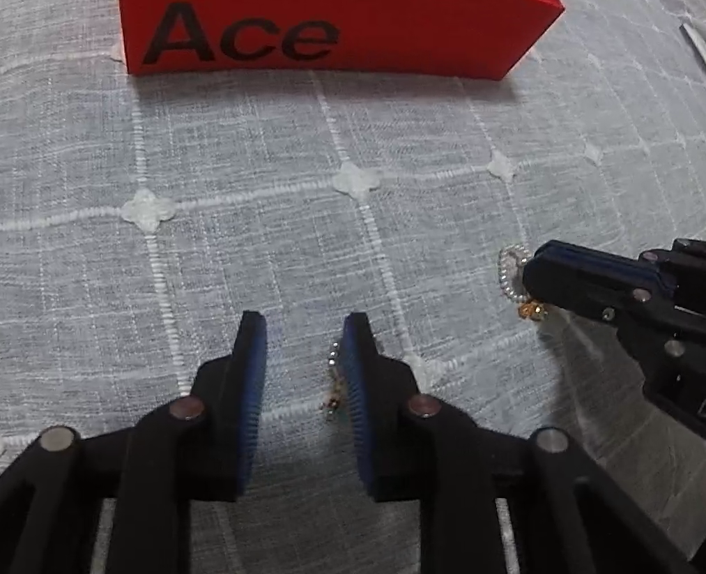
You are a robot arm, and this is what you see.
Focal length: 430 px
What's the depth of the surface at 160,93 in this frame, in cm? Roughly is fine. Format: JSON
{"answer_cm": 13}

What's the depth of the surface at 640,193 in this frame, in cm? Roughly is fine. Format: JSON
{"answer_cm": 21}

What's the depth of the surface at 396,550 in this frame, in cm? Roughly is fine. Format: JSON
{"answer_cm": 12}

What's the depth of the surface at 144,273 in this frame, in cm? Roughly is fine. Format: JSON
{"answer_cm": 12}

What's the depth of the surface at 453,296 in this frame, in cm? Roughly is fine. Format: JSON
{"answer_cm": 15}

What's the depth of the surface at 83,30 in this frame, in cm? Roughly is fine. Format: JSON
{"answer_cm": 13}

